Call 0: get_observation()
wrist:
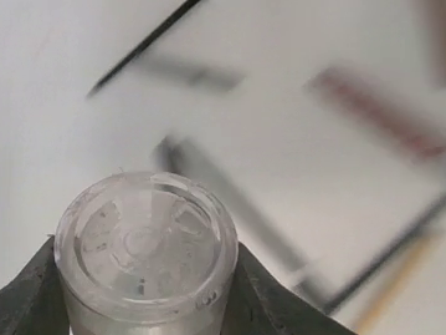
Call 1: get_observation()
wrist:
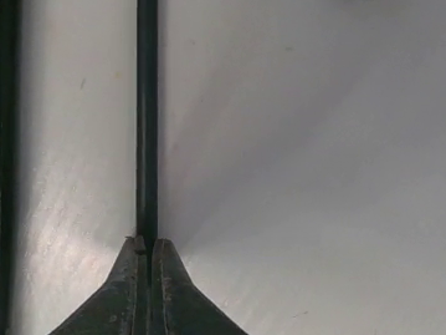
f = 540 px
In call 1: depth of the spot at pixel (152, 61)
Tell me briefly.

Looks like 13.3 cm.

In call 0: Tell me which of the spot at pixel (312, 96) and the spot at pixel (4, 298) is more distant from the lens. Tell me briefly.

Looks like the spot at pixel (312, 96).

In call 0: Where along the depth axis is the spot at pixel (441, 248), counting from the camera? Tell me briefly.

30.2 cm or so.

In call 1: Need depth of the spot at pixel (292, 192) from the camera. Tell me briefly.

The camera is 15.0 cm from the spot at pixel (292, 192).

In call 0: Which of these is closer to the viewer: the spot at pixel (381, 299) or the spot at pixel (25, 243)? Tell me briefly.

The spot at pixel (381, 299) is closest.

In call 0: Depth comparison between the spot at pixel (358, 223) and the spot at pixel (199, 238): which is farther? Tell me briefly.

The more distant is the spot at pixel (358, 223).

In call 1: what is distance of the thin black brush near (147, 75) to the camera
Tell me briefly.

It's roughly 13.4 cm from the lens.

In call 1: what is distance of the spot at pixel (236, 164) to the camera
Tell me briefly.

It's 14.5 cm away.

